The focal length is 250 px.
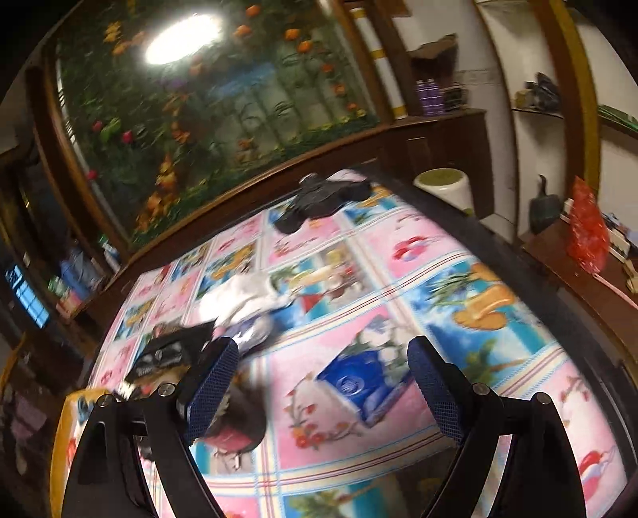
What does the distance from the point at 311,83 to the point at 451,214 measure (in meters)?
1.211

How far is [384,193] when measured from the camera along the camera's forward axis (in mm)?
446

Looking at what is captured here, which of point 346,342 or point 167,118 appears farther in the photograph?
point 167,118

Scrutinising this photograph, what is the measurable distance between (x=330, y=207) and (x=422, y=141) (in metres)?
1.033

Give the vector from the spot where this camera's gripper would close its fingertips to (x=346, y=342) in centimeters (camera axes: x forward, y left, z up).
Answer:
(9.2, -2.1, -2.7)

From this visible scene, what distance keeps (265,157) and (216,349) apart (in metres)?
1.310

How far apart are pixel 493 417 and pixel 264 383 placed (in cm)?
21.0

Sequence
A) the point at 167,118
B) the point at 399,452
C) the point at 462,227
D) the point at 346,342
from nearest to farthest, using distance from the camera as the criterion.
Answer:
1. the point at 399,452
2. the point at 346,342
3. the point at 462,227
4. the point at 167,118

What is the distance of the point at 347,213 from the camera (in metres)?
0.447

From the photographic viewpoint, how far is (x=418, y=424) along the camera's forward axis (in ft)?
0.459

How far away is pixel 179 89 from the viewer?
87.6 cm

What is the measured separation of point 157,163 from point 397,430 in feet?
4.918

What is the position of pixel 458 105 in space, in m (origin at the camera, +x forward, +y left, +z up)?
(1.033, -0.781, 0.961)

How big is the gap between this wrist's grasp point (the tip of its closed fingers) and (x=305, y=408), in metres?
0.098

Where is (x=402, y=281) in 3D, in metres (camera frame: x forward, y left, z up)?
(0.253, -0.084, -0.009)

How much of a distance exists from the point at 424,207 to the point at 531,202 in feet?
3.385

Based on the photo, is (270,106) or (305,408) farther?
(270,106)

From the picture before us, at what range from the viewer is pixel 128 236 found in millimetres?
1230

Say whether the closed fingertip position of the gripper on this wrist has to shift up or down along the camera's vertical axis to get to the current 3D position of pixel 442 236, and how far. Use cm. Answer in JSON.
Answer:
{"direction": "up", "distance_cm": 8.2}

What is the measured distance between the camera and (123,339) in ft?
1.389

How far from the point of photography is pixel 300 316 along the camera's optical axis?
0.278 metres

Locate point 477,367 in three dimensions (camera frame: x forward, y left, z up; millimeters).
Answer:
(146, -111, -68)

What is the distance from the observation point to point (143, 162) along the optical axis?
1.027 meters

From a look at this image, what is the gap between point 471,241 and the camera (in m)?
0.255

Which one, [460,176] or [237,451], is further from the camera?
[460,176]

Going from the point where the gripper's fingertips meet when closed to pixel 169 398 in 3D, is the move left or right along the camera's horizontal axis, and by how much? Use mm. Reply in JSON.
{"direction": "left", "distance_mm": 54}

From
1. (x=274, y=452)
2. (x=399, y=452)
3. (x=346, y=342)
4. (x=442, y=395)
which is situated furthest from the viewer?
(x=346, y=342)
